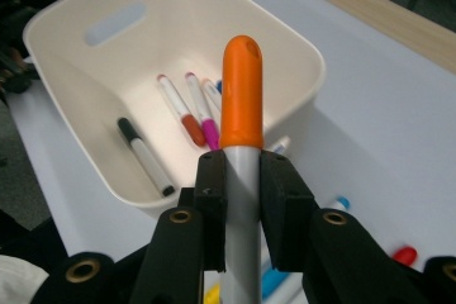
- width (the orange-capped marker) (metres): 0.016
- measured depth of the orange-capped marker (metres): 0.107
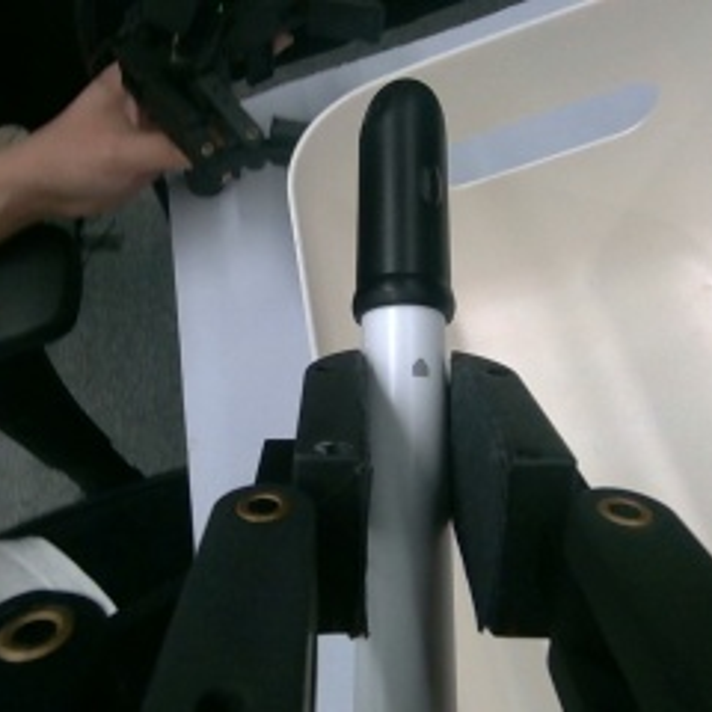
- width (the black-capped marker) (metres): 0.015
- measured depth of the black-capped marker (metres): 0.102
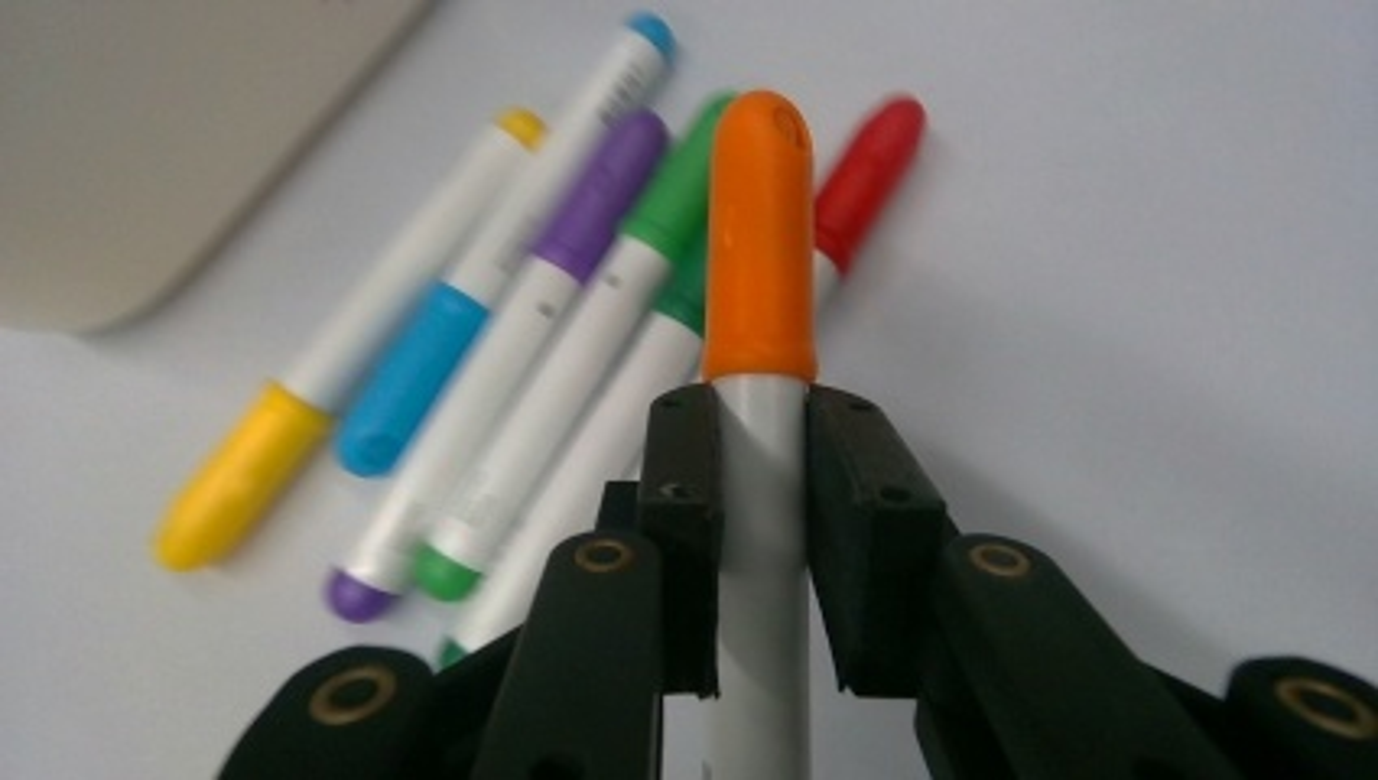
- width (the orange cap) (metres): 0.016
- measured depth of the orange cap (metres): 0.105
